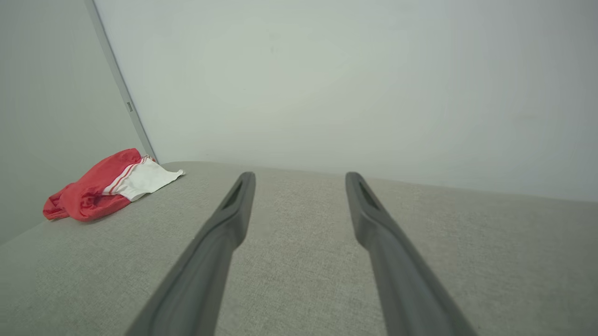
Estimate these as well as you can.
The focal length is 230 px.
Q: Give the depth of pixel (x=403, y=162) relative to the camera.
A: ~57.4 cm
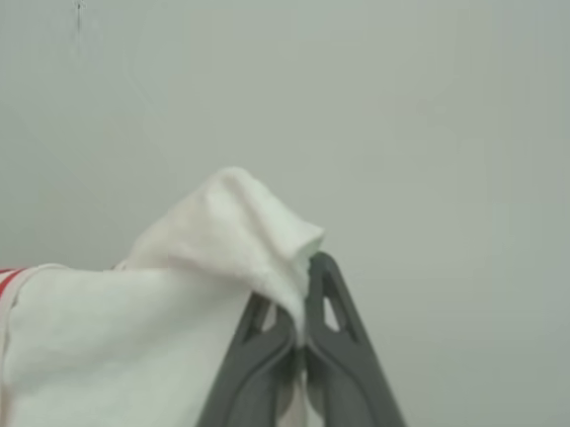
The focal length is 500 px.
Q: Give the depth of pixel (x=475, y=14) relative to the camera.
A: ~48.0 cm
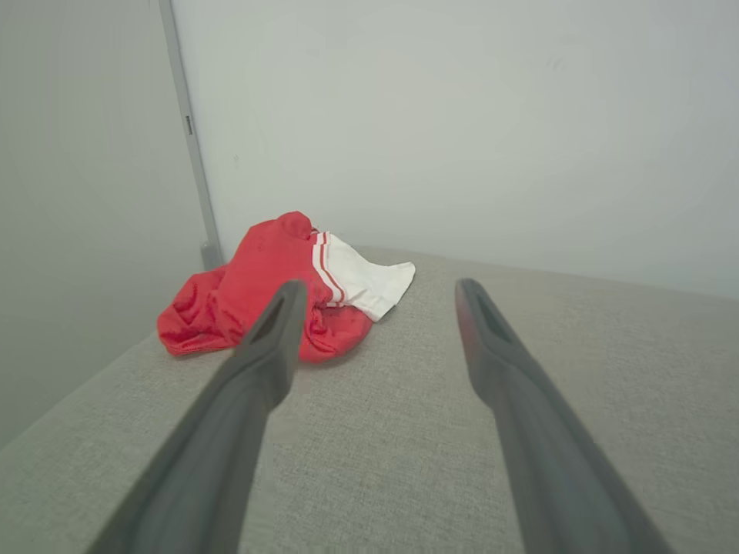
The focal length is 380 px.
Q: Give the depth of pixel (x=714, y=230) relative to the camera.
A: ~54.1 cm
